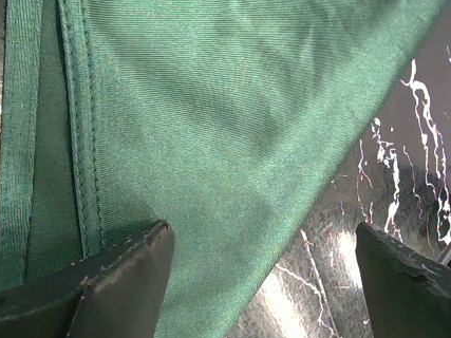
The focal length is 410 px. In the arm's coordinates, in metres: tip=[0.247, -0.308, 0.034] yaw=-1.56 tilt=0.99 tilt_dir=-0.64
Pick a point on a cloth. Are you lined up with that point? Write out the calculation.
Cloth: at (200, 67)
Going straight down, the gripper lands at: (219, 219)
Offset right in the image ≈ -0.008 m
Offset up in the image ≈ 0.060 m
Image right, in the arm's axes = (cos(yaw), sin(yaw)) = (cos(-1.56), sin(-1.56)) = (0.011, -1.000)
Image up, in the arm's axes = (-sin(yaw), cos(yaw)) = (1.000, 0.011)
Move = offset right × image right + offset up × image up = -0.008 × (0.011, -1.000) + 0.060 × (1.000, 0.011) = (0.060, 0.009) m
Target = tip + move = (0.247, -0.308) + (0.060, 0.009) = (0.307, -0.299) m
Length of the move = √(0.060² + 0.009²) = 0.061 m
Lined up (within 0.02 m)? 0.061 ≥ 0.02, so no
